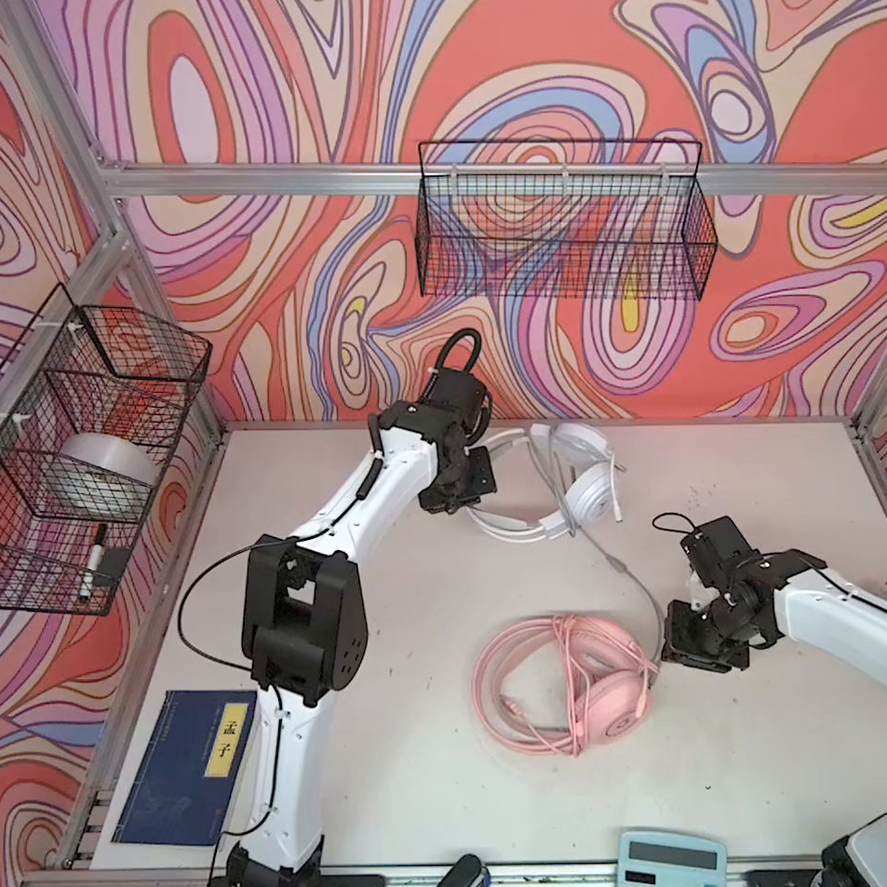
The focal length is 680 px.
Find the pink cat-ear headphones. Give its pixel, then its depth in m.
(610, 678), 0.828 m
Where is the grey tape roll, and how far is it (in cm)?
(114, 477), 71.3 cm
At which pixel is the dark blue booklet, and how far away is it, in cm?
(182, 778), 83.0 cm
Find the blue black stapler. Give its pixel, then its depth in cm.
(470, 879), 72.2 cm
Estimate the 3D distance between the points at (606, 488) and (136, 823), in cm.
69.2
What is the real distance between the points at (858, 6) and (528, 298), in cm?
55.5
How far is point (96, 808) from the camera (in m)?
0.835
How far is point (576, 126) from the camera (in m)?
0.909
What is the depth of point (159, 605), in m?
1.044
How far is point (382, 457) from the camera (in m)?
0.654
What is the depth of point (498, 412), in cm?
127.8
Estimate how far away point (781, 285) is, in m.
1.092
